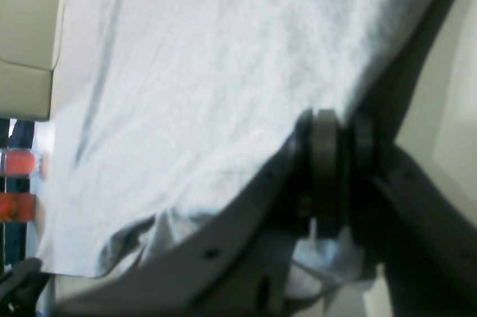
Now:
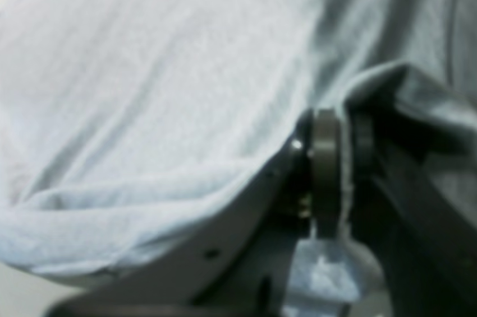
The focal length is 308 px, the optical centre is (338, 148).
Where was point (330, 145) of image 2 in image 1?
moved
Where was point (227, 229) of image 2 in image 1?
on the gripper
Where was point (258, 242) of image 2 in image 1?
on the gripper
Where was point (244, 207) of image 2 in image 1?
on the gripper
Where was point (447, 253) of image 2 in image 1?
on the gripper
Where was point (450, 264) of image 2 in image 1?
on the gripper
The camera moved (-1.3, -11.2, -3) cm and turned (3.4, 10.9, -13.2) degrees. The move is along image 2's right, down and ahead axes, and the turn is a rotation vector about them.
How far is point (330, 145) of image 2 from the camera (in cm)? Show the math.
Same point in image 1: it moved, so can't triangulate
Depth ≈ 9.1 cm
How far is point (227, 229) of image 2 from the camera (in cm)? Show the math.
Same point in image 1: it moves with the camera, so can't triangulate
Depth ≈ 6.5 cm
